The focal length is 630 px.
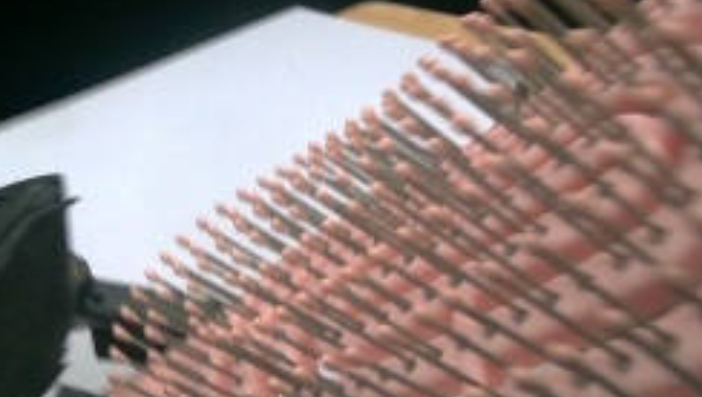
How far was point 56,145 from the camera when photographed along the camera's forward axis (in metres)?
0.405

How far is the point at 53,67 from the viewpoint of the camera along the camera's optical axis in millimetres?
1094

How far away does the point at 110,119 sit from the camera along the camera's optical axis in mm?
432

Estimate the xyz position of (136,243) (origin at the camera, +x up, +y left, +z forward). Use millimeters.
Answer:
(-23, 111, 313)

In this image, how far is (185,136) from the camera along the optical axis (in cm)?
40.3

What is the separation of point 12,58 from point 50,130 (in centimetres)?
74.8

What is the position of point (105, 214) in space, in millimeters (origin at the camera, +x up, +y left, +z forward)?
(-9, 137, 335)

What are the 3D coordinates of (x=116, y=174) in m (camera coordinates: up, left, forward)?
(0.015, 0.144, 0.370)

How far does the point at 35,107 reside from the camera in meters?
1.101

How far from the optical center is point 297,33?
1.781ft

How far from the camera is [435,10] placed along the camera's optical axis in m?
1.488

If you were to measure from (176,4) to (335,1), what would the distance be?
1.366ft

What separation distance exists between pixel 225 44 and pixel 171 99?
0.106 m

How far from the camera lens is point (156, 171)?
0.370 m

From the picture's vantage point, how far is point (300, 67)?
0.481m
